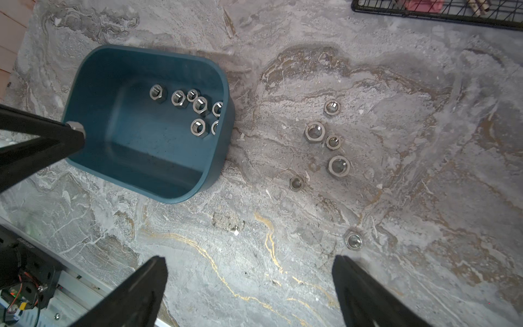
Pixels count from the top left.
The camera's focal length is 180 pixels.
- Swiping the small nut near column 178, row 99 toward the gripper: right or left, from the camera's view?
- Right
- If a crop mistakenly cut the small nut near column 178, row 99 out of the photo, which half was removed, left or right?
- Left
